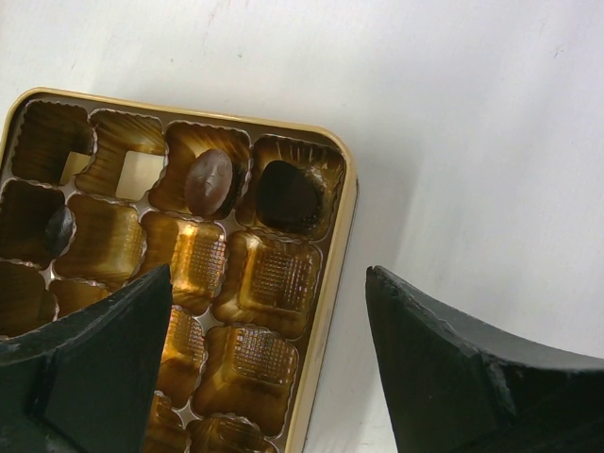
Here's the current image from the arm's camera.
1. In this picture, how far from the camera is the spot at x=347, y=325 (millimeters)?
Approximately 219 mm
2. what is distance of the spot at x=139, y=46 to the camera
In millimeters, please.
Approximately 252 mm
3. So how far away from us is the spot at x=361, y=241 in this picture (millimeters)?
Approximately 220 mm
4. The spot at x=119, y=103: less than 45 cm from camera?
Yes
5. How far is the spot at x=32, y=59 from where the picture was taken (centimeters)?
Approximately 26.6 cm
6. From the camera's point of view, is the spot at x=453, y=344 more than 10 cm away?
No
